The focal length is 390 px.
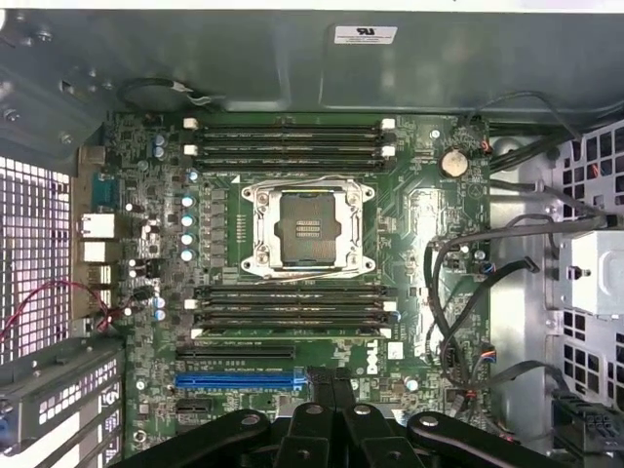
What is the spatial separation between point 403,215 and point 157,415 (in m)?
0.251

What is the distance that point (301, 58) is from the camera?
22.1 cm

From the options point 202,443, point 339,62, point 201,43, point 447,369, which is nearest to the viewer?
point 202,443

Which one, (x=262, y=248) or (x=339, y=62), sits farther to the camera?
(x=262, y=248)

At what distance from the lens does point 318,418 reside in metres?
0.101

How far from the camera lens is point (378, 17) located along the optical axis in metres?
0.176

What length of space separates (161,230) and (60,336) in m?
0.100

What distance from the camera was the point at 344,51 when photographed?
0.212 meters

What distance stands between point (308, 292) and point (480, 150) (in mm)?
177

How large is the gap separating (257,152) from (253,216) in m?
0.051

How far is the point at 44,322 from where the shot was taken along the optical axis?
0.786ft

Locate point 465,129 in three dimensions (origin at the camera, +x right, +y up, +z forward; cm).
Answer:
(12.4, 8.8, 30.7)

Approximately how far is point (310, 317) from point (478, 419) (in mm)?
156

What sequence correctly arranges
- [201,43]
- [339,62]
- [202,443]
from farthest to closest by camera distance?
1. [339,62]
2. [201,43]
3. [202,443]

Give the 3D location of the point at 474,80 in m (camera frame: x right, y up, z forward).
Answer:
(0.105, 0.102, 0.246)

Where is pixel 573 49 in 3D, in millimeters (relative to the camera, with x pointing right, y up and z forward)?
(137, 99, 198)

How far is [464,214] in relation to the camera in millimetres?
306

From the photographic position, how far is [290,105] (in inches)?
11.62

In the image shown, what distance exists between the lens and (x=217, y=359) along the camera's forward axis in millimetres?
302

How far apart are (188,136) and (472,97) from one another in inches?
8.44

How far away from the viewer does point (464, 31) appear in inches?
7.24

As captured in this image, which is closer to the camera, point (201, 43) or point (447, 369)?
point (201, 43)

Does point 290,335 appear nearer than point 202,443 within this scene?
No
